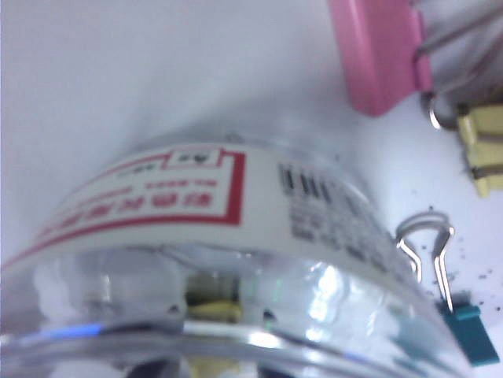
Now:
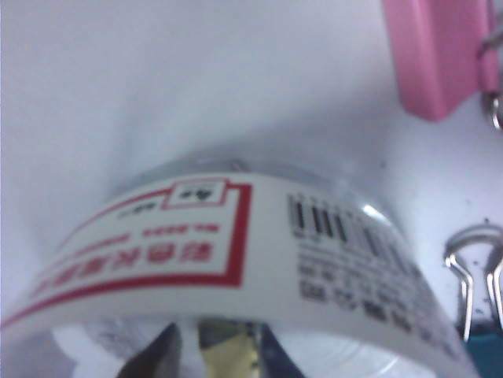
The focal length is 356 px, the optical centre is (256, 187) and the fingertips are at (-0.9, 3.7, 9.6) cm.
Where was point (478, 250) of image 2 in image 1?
[425, 235]
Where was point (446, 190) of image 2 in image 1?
[394, 179]
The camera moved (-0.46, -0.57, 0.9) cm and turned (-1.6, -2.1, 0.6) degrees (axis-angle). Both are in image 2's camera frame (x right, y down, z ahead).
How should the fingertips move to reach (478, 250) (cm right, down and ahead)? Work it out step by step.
In image 1: (425, 235)
Lens distortion: small
Without the rotation = (425, 235) rotated by (1.6, 2.1, -0.6) degrees = (441, 224)
Shift in x = 441 - 478 = -37 px
Pixels from centre = 441 - 256 = 185 px
Depth = (focal length * move right - pixels from centre * move ahead) / shift = (356 * (-0.46) - 185 * 0.9) / (-37) = (-163.76 - 166.5) / (-37) = -330.26 / (-37) = 8.9 cm
Right of the camera = (x - centre x) * depth / focal length = (478 - 256) * 8.9 / 356 = 5.6 cm
Down from the camera = (y - centre y) * depth / focal length = (250 - 187) * 8.9 / 356 = 1.6 cm
From the fingertips = (right, down, depth) - fingertips = (5.6, 1.6, 8.9) - (-0.9, 3.7, 9.6) = (6.5, -2.1, -0.7) cm
Would closing now pinch that exact spot? no
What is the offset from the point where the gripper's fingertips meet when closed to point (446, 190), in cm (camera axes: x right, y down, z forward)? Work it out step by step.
In image 1: (394, 179)
Lens distortion: small
Without the rotation = (394, 179) rotated by (1.6, 2.1, -0.6) degrees = (409, 167)
Shift in x = 409 - 446 = -37 px
Pixels from centre = 409 - 256 = 153 px
Depth = (focal length * move right - pixels from centre * move ahead) / shift = (356 * (-0.46) - 153 * 0.9) / (-37) = (-163.76 - 137.7) / (-37) = -301.46 / (-37) = 8.1 cm
Right of the camera = (x - centre x) * depth / focal length = (446 - 256) * 8.1 / 356 = 4.3 cm
Down from the camera = (y - centre y) * depth / focal length = (190 - 187) * 8.1 / 356 = 0.1 cm
From the fingertips = (right, down, depth) - fingertips = (4.3, 0.1, 8.1) - (-0.9, 3.7, 9.6) = (5.2, -3.6, -1.5) cm
Would closing now pinch that exact spot? no
